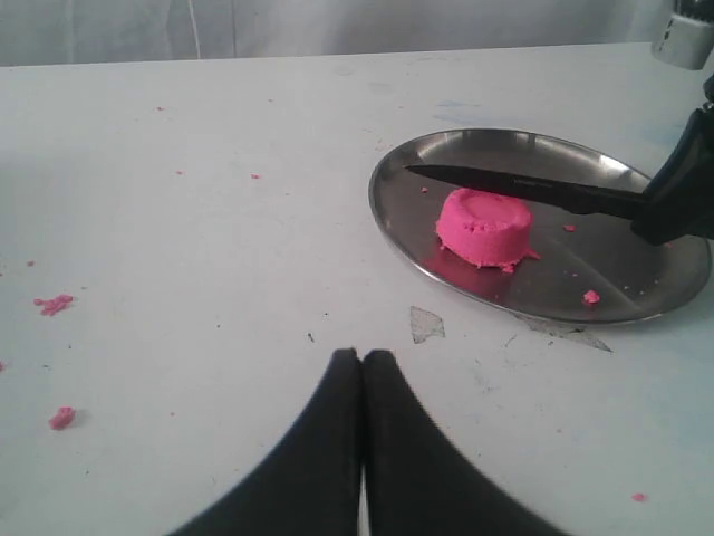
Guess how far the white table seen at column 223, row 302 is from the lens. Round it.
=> approx. 35 cm
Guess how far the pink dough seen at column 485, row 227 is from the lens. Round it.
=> approx. 38 cm
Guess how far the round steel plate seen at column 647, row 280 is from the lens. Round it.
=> approx. 38 cm
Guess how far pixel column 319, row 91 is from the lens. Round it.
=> approx. 63 cm
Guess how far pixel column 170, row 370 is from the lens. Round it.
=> approx. 31 cm
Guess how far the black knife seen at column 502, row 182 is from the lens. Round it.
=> approx. 38 cm
